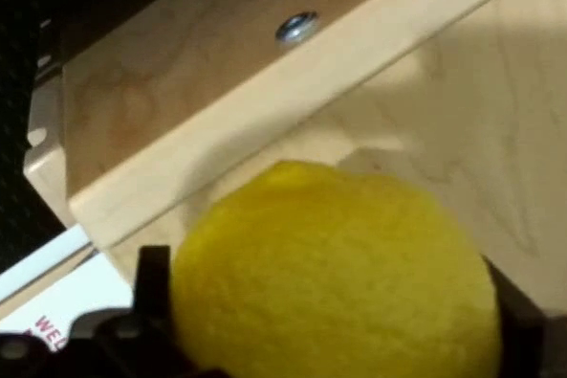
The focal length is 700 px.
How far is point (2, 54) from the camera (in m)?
0.91
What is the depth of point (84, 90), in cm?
28.7
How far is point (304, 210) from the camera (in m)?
0.14
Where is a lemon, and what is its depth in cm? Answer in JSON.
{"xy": [336, 286], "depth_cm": 12.9}
